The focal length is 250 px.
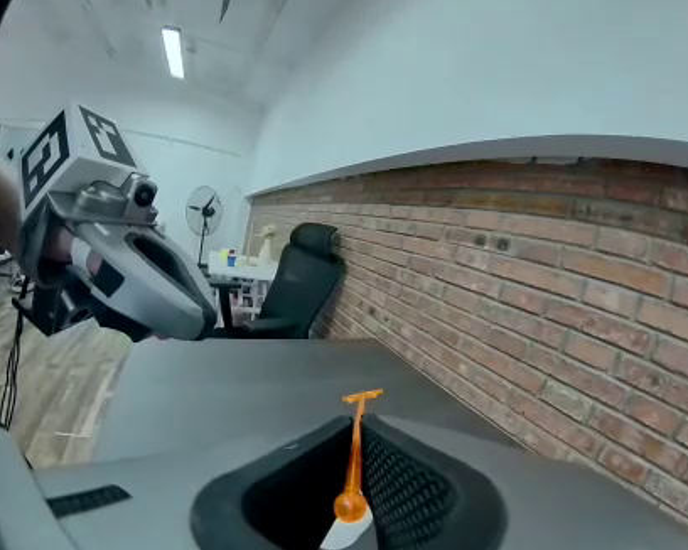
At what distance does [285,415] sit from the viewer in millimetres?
446

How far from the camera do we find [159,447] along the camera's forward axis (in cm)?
29.3

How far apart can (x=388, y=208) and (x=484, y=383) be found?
2.326 ft

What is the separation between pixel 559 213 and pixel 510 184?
0.508 ft

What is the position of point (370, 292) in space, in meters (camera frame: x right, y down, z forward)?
(0.104, 0.070, 1.012)

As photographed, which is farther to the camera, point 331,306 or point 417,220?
point 331,306

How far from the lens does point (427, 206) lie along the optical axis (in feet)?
2.661

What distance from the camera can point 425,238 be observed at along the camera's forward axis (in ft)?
2.637

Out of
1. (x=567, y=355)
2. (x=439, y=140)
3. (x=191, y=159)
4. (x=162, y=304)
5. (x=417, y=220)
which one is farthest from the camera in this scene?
(x=191, y=159)

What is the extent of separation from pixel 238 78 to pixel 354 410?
422.4 cm

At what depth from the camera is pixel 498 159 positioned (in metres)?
0.581

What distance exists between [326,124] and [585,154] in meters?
1.273

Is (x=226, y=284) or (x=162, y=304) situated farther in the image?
(x=226, y=284)

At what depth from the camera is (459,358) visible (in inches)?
25.04

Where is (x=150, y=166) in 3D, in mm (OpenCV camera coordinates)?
(-2892, -1659, 3261)

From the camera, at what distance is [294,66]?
2478 millimetres

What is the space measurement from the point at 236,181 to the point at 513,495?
14.525 ft

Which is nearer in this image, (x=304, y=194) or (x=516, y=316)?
(x=516, y=316)

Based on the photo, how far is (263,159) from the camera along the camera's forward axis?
282.0 centimetres

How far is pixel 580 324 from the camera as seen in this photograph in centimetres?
39.4

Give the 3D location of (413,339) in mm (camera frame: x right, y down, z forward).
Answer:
(224, 208, 785)

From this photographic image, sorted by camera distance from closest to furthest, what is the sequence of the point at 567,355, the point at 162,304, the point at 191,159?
the point at 162,304
the point at 567,355
the point at 191,159

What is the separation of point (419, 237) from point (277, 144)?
6.859ft
